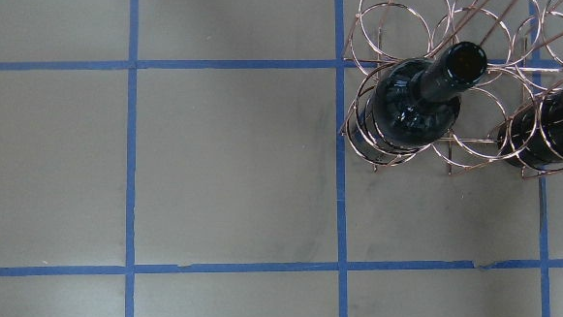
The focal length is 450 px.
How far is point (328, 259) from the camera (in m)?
0.520
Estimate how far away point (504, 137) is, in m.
0.507
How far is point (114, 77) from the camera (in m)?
0.522
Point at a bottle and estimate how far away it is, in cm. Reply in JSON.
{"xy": [411, 110], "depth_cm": 34.6}
